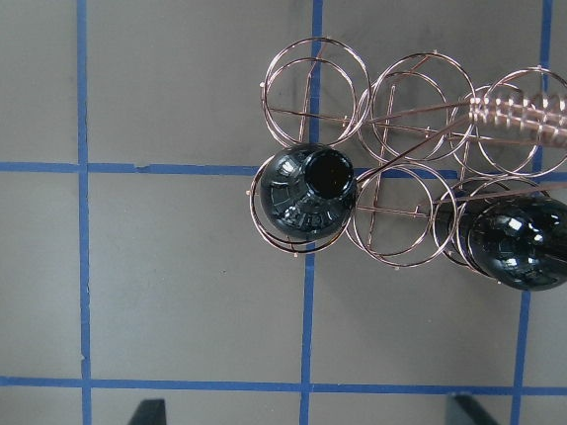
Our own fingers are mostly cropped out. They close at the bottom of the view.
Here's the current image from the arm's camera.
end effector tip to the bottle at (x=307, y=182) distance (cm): 11
